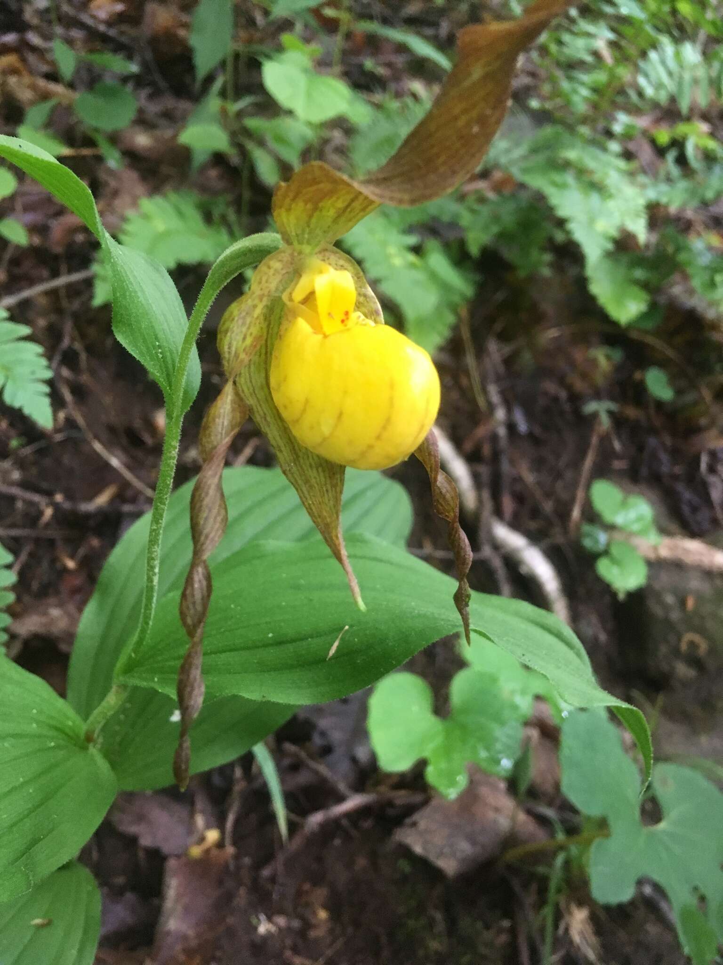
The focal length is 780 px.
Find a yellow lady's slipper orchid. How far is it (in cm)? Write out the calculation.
Position in the image: (349, 377)
Edge pixels: (295, 285), (399, 460)
Size in pixels = √((399 - 295)² + (460 - 285)²) = 204 px
Actual size ≈ 4.9 cm
Distance = focal length · actual size / size in pixels = 780 · 4.9 / 204 = 18.7 cm
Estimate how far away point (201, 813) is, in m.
0.303
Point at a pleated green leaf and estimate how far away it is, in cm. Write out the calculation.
Position in the image: (364, 641)
Edge pixels: (159, 615), (641, 715)
Size in pixels = √((641 - 159)² + (715 - 615)²) = 492 px
Actual size ≈ 13.7 cm
Distance = focal length · actual size / size in pixels = 780 · 13.7 / 492 = 21.7 cm
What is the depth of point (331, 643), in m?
0.213
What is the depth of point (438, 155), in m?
0.162
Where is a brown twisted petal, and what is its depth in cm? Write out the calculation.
Position in the image: (203, 549)
Edge pixels: (179, 787), (226, 384)
Size in pixels = √((226 - 179)² + (787 - 384)²) = 406 px
Actual size ≈ 9.5 cm
Distance = focal length · actual size / size in pixels = 780 · 9.5 / 406 = 18.3 cm
